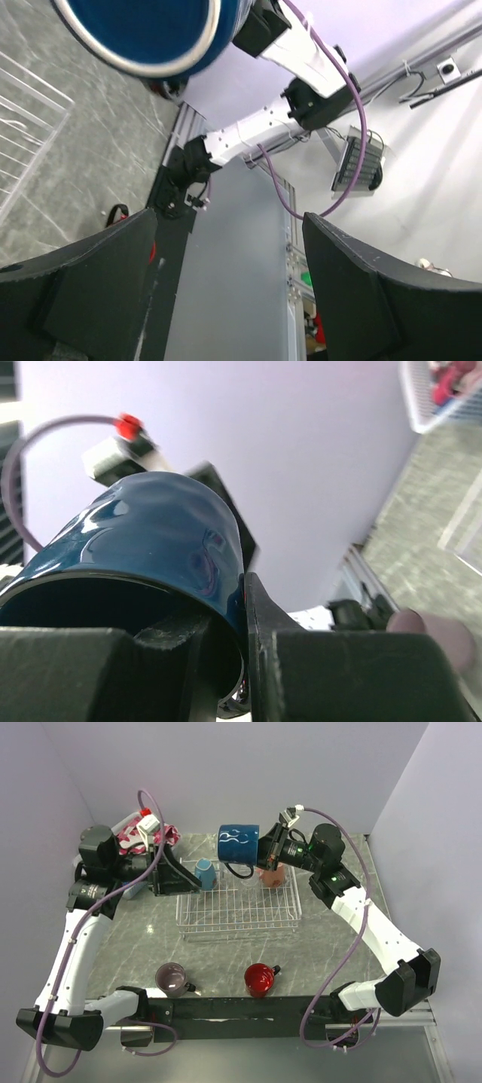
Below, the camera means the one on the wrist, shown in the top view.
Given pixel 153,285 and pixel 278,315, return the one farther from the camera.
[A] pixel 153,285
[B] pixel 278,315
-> [B]
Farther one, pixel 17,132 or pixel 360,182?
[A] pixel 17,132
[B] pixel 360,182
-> [B]
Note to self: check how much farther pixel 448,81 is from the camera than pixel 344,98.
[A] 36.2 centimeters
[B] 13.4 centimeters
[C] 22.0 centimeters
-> [C]
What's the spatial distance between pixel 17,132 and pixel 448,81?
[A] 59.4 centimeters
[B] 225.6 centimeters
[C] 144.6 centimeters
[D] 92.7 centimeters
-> [D]
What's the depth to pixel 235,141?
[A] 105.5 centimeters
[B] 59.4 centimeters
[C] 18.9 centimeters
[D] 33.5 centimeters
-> [B]
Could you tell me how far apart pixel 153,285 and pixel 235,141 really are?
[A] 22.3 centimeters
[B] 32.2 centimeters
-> [B]
